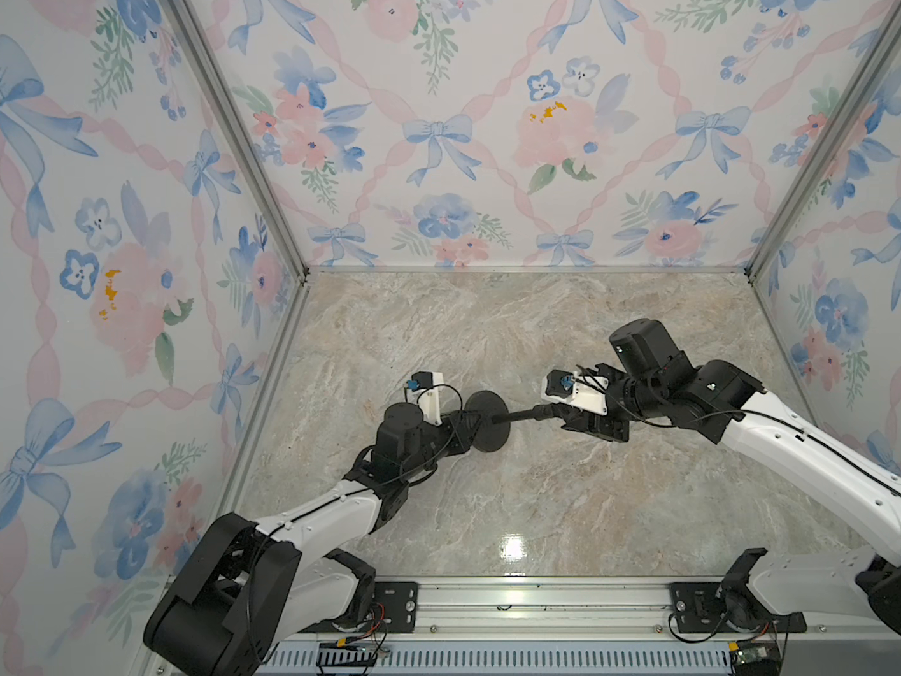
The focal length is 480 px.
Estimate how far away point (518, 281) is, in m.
1.22
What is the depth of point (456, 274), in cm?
122.4
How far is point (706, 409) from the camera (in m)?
0.52
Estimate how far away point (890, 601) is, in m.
0.44
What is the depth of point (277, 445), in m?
0.93
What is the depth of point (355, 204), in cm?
111.5
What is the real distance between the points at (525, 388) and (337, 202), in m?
0.61
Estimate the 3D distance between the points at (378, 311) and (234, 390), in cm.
34.8
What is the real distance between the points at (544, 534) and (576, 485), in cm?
10.7
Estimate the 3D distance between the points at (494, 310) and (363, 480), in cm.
58.3
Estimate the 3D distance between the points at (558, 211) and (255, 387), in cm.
80.6
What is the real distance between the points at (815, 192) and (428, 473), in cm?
100.0
